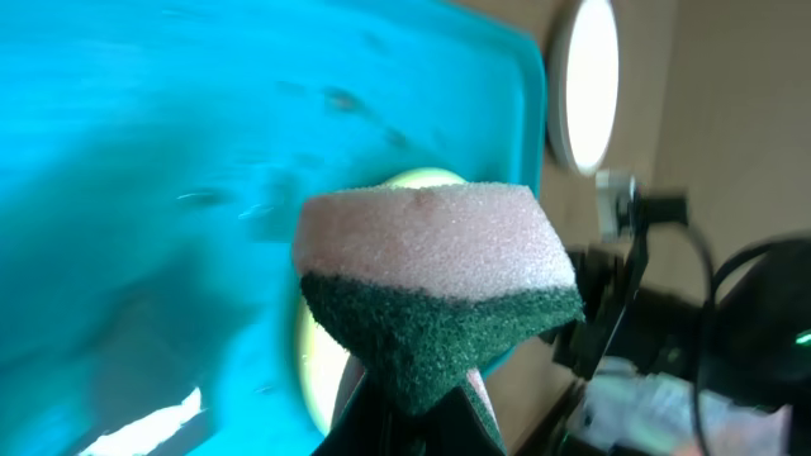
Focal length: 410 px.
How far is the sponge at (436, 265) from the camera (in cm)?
7.5
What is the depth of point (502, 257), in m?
0.078
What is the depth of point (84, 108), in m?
0.138
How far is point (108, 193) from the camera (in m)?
0.147
